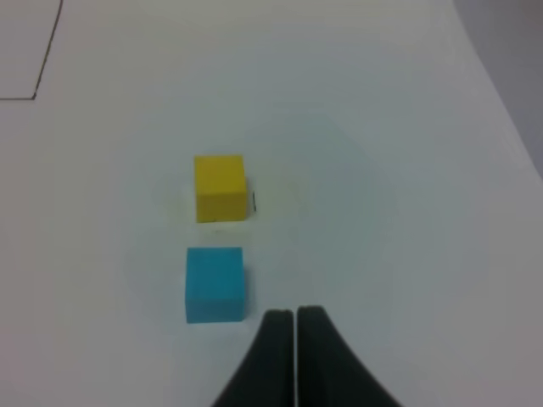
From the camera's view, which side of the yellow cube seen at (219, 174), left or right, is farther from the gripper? Left
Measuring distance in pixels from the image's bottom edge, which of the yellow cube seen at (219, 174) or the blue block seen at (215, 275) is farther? The yellow cube
